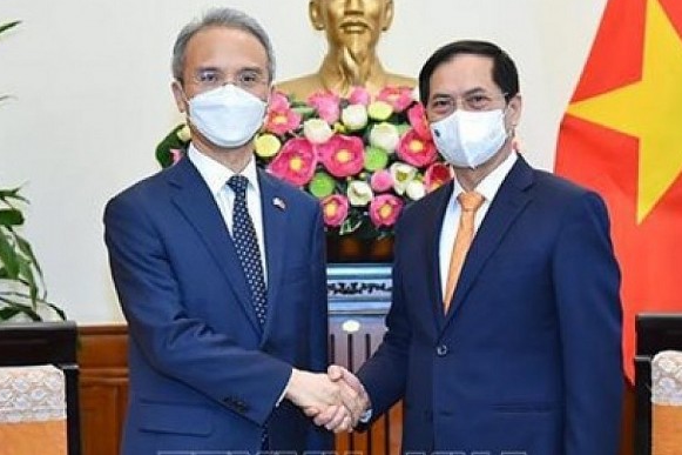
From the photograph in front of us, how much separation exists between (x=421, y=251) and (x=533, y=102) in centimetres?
198

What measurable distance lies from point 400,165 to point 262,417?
844 mm

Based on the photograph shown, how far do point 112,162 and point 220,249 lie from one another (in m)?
2.10

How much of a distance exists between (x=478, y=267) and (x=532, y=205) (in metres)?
0.13

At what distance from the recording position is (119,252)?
2.29 m

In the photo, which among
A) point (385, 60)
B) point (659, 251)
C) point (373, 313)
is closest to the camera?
point (373, 313)

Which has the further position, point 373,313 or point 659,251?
point 659,251

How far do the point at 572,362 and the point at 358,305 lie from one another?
85 centimetres

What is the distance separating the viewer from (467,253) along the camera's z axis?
2286 millimetres

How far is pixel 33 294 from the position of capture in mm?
3528

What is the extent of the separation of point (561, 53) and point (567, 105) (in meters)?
0.25

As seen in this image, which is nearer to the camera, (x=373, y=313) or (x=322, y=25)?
(x=373, y=313)

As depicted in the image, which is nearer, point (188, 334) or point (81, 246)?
point (188, 334)

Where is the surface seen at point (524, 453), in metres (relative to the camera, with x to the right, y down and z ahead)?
(0.29, 0.36, 2.22)

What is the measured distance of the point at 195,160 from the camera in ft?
7.68

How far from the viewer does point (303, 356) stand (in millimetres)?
2347

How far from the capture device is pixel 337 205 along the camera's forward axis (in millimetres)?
2841

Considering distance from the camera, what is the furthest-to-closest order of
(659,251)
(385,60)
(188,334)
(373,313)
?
(385,60) > (659,251) > (373,313) > (188,334)

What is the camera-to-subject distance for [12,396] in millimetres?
2461

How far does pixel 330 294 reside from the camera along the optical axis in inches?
117

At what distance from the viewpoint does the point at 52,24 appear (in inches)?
168

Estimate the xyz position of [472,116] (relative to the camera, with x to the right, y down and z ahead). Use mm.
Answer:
(212, -178, 2286)

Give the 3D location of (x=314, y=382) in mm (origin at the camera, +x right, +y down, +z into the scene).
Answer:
(-43, 246, 2244)
